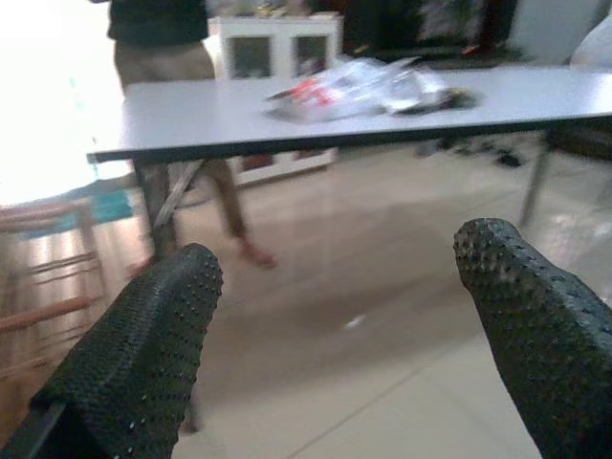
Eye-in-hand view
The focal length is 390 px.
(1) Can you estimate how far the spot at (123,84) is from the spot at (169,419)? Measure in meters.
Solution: Around 1.287 meters, point to point.
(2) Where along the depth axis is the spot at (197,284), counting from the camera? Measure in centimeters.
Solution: Somewhere near 8.5 centimeters.
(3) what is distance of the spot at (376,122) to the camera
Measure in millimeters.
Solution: Maybe 716 millimeters.
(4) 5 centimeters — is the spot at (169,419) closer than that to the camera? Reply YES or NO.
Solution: NO
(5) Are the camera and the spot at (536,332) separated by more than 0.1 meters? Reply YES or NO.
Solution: NO
